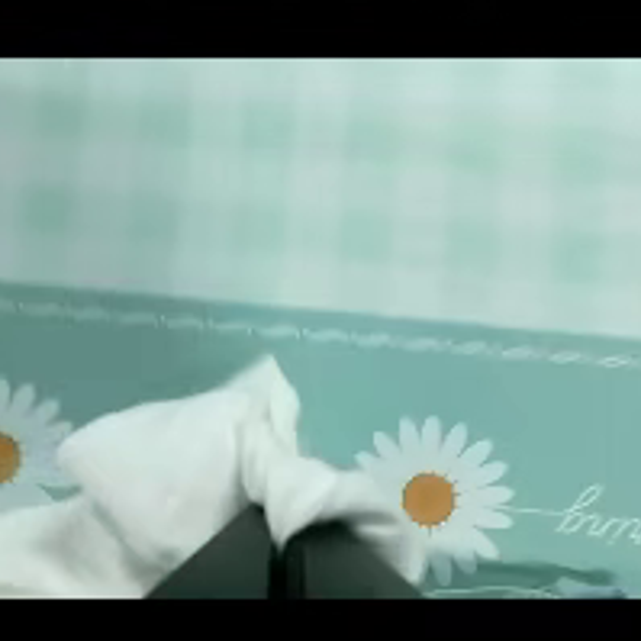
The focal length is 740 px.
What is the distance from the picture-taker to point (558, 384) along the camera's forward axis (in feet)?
1.805

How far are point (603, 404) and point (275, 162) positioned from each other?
30.2 centimetres

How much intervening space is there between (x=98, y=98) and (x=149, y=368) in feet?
0.695

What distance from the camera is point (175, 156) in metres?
0.563

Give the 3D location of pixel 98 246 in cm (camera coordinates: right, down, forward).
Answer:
(-16.6, -5.5, 54.6)

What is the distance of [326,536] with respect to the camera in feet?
0.521

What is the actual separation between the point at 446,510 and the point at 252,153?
0.992ft

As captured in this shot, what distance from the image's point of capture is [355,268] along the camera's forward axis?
556 millimetres

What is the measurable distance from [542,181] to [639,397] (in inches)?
6.89

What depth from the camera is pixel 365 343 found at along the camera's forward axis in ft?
1.792

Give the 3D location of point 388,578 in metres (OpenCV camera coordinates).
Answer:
(0.013, 0.049, 0.138)

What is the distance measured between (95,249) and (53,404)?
4.67 inches

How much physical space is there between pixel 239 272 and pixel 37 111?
7.77 inches

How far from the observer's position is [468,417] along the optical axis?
54.2cm

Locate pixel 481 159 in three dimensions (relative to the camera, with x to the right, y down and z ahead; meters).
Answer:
(0.121, -0.122, 0.579)

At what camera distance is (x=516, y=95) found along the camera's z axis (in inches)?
23.07

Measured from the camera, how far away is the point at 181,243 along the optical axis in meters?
0.551

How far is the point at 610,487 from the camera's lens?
54.0 centimetres
